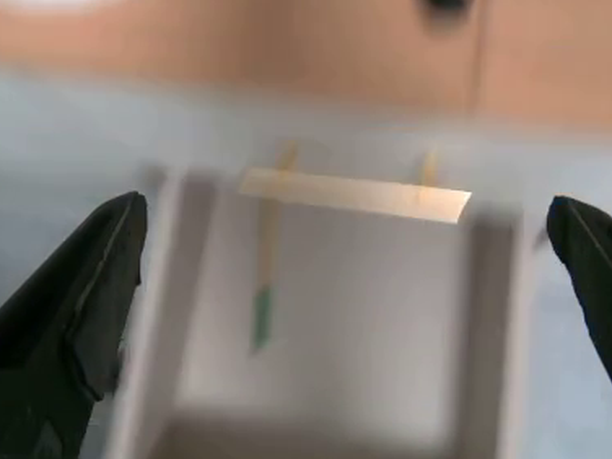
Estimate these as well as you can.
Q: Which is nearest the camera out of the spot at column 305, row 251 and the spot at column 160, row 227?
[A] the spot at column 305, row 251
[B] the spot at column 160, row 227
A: [B]
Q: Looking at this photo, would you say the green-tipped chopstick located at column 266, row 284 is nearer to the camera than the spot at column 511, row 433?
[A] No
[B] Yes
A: [A]
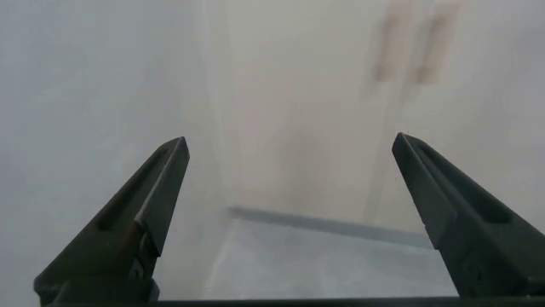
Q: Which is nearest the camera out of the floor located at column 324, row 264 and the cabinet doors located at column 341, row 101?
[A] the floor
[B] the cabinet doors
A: [B]
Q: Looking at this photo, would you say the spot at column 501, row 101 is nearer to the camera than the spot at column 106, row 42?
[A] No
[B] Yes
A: [A]
